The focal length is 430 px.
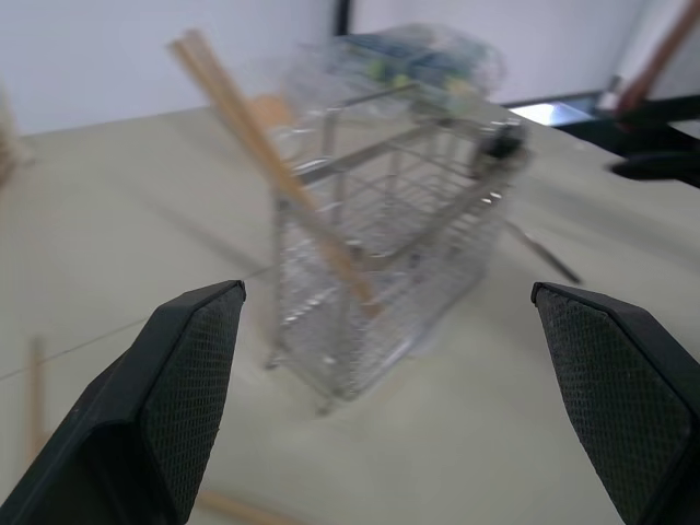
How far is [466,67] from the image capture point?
2.432 feet

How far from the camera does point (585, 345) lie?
8.1 centimetres

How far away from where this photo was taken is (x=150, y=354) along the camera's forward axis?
2.55 inches

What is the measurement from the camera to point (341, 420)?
0.936ft

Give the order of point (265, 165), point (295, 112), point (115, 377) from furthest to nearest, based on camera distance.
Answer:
1. point (295, 112)
2. point (265, 165)
3. point (115, 377)

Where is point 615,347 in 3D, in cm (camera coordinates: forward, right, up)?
(7.2, 4.4, -1.4)

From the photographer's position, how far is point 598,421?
3.05 inches

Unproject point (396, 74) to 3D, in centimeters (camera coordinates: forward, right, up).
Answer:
(73.2, 7.7, 31.9)

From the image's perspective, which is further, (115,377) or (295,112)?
(295,112)

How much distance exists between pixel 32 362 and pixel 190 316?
0.294 metres

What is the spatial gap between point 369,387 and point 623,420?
0.813ft

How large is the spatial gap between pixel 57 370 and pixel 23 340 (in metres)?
0.043

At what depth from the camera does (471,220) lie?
32.4cm

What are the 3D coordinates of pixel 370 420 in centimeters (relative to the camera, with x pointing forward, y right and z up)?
(28.7, 1.3, -10.5)

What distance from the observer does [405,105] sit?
27.54 inches

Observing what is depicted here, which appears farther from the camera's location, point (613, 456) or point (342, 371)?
point (342, 371)

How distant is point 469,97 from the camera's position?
72.9 cm

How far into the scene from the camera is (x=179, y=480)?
0.066m

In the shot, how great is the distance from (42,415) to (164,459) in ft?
0.869

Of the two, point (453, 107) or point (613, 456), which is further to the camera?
point (453, 107)

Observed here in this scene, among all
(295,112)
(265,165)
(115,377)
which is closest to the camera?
(115,377)

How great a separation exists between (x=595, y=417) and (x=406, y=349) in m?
0.263

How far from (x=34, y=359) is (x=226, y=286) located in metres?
0.282
